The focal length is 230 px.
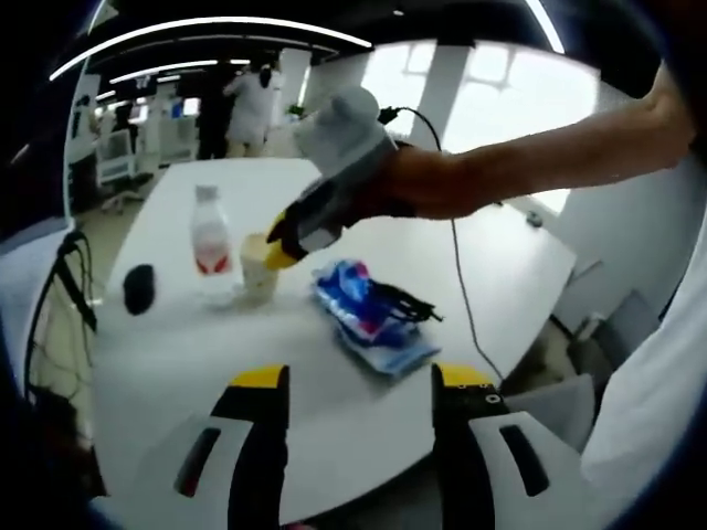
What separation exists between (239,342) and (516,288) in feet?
2.17

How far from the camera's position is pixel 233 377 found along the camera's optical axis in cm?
22.4

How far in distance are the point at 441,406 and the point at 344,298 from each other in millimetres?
281

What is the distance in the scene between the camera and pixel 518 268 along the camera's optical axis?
0.67 meters

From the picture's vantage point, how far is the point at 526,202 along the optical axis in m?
1.97

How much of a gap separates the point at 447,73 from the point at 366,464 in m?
3.75

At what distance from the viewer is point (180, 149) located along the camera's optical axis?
2420 millimetres

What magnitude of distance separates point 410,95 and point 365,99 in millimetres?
3909

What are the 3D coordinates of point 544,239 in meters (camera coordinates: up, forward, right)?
(0.170, 1.189, 1.198)

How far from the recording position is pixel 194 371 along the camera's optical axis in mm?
209

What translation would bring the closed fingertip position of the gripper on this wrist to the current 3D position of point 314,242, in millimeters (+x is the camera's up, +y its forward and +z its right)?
(72, 93, -42)

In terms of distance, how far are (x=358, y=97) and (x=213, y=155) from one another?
257.6 centimetres

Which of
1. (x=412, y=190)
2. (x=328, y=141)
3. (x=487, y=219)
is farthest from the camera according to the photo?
(x=487, y=219)

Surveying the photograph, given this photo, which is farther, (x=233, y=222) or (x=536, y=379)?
(x=536, y=379)

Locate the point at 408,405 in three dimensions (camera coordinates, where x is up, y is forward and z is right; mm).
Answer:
(-176, 251, 59)

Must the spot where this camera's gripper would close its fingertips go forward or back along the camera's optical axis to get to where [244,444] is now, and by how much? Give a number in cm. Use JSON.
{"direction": "back", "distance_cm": 7.6}

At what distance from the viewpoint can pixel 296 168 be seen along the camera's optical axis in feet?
3.02

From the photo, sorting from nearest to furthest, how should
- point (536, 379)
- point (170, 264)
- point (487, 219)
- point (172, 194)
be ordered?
1. point (170, 264)
2. point (172, 194)
3. point (487, 219)
4. point (536, 379)

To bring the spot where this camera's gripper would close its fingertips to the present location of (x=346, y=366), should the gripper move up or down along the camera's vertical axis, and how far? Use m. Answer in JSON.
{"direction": "down", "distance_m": 0.079}

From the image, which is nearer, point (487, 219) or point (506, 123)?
point (487, 219)

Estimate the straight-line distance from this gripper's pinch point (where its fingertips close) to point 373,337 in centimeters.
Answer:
19.0

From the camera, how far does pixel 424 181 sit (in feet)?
0.59

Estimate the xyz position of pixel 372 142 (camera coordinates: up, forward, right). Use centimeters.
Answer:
(9.4, 16.3, 0.9)

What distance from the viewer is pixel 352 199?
196 millimetres

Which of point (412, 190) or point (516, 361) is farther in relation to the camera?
point (516, 361)

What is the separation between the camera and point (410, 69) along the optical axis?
9.141 ft

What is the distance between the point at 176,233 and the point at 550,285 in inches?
44.53
